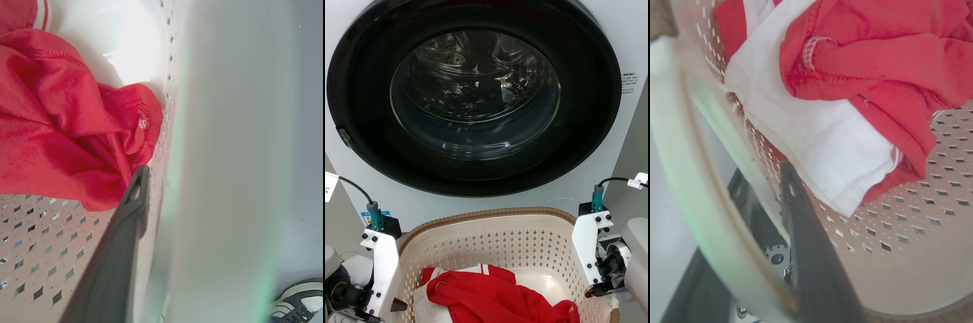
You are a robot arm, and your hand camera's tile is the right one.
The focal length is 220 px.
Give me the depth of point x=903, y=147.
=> It's roughly 6.7 in from the lens.
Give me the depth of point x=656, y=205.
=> It's roughly 17.1 in from the lens.
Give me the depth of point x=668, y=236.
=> It's roughly 18.2 in from the lens.
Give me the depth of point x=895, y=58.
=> It's roughly 5.6 in from the lens.
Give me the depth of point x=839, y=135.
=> It's roughly 6.4 in from the lens.
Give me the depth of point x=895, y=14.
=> It's roughly 5.6 in from the lens.
